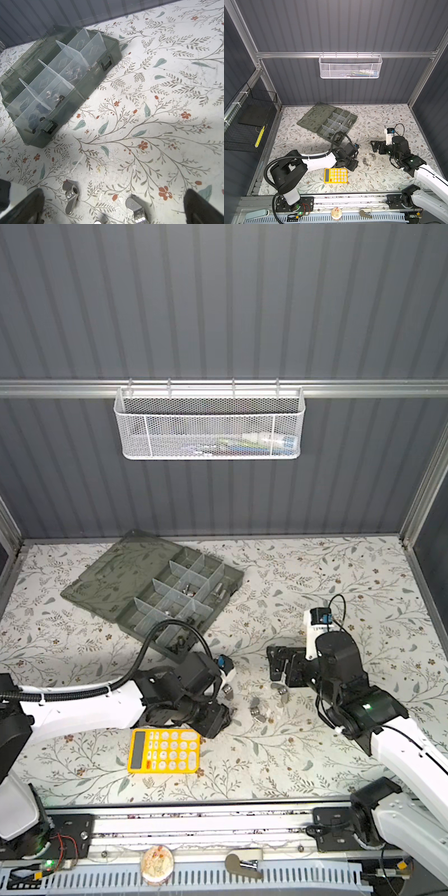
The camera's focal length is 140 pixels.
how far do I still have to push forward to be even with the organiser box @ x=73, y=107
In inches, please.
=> 9.4
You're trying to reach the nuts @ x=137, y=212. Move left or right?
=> right
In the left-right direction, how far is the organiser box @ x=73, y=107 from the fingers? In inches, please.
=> left by 3.6
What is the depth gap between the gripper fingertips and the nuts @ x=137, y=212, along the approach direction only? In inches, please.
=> 2.3
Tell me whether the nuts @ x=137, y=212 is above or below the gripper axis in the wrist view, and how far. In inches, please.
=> down by 4.7
